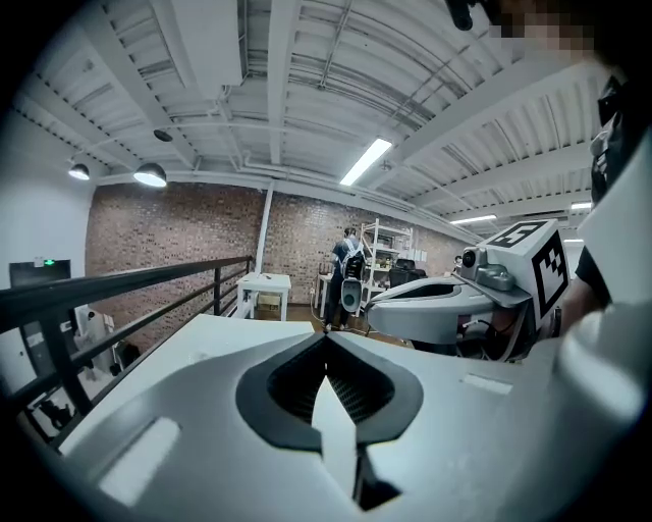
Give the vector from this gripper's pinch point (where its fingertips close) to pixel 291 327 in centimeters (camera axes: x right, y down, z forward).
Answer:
(-17.6, 29.9, 60.5)

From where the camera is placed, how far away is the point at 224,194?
2.690m

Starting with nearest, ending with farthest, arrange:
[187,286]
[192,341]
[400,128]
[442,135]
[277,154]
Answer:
[192,341]
[442,135]
[400,128]
[277,154]
[187,286]

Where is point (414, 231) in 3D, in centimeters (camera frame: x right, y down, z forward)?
(239.2, -68.1, 379.1)

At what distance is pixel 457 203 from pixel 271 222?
175.11 inches

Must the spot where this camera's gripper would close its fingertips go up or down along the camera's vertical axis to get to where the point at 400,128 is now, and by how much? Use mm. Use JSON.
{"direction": "up", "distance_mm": 1779}

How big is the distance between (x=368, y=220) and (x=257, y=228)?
241.2 cm

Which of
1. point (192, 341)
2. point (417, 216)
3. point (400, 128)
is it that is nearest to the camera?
point (192, 341)

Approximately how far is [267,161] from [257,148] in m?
0.407

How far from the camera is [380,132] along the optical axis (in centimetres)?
172.1

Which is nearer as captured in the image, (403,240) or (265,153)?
(265,153)

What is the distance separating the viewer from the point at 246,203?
2812mm

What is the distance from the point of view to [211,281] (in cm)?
266.8

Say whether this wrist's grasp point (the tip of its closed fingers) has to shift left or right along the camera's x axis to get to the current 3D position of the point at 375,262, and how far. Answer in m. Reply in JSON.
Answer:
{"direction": "right", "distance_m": 0.958}

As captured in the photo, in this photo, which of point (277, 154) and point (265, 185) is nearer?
point (277, 154)

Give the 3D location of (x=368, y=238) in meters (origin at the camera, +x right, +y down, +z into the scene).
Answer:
(0.943, -0.422, 3.306)

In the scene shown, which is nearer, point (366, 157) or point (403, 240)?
point (366, 157)

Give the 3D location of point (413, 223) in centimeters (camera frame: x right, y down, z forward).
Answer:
(232.7, -88.7, 371.8)

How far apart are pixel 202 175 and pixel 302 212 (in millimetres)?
2303

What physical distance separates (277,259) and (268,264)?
0.681 feet

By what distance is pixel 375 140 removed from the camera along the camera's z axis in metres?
1.305

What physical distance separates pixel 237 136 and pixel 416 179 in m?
3.378

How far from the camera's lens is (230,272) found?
9.068 feet

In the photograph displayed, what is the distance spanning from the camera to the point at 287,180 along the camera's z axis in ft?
9.584

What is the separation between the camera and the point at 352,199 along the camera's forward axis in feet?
10.690

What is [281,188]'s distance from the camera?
2899 mm

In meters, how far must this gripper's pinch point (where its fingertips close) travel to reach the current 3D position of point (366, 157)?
2.017
